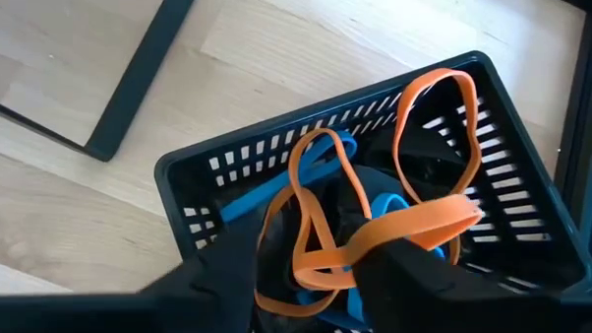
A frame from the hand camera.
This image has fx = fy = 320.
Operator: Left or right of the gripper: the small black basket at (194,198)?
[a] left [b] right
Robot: [a]
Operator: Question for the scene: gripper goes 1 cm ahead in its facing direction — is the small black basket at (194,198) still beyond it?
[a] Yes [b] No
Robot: [a]
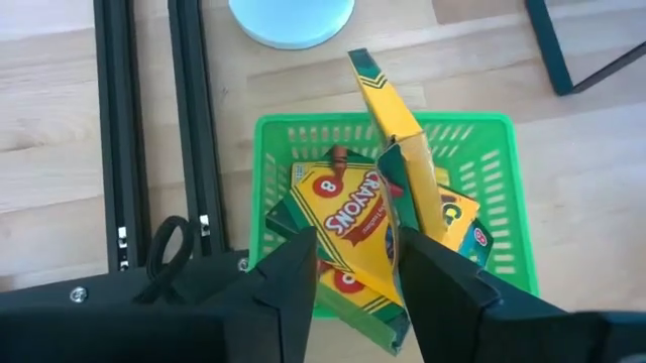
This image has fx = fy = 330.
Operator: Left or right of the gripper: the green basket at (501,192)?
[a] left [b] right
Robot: [b]
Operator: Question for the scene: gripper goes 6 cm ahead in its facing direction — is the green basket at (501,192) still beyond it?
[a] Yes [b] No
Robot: [a]
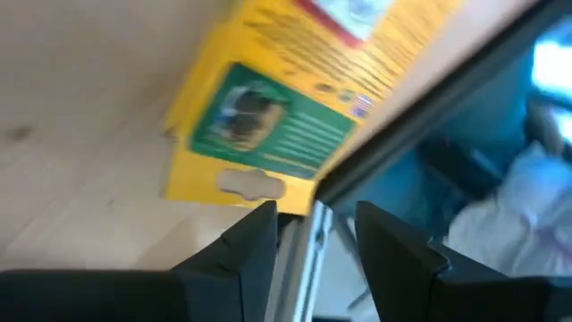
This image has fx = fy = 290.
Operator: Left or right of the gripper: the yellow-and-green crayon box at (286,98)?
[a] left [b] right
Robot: [a]
